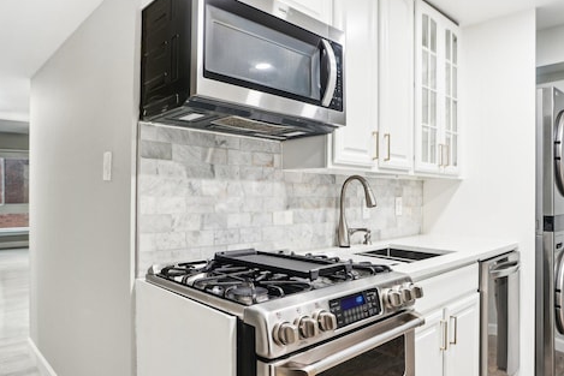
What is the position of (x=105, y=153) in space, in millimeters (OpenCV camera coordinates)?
(-820, -160, 1805)

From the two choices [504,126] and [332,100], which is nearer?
[332,100]

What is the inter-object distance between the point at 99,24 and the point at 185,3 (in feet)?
3.06

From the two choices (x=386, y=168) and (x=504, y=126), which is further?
(x=504, y=126)

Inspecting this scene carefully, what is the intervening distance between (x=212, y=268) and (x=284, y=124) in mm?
644

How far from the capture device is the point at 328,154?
6.21ft

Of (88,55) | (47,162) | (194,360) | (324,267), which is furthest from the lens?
(47,162)

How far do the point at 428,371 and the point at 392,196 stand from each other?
136cm

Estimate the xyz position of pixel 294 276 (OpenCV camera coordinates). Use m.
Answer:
(0.04, 0.31, 1.40)

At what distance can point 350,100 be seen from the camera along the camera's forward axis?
2.01 meters

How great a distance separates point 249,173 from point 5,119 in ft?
12.6

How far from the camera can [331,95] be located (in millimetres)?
1656

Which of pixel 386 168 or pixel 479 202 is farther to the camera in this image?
pixel 479 202

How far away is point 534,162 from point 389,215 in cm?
95

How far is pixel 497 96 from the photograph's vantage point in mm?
2946

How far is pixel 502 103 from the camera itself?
2923 mm

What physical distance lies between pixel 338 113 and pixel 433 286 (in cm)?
90

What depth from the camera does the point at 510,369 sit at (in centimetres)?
256

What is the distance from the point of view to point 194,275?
1406 mm

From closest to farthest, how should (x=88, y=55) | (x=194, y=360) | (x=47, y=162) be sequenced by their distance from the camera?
(x=194, y=360)
(x=88, y=55)
(x=47, y=162)

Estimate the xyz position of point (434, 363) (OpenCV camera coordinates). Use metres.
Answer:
(0.71, 0.83, 1.92)

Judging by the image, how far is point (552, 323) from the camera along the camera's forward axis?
2677mm

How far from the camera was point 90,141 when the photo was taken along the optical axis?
6.46 ft
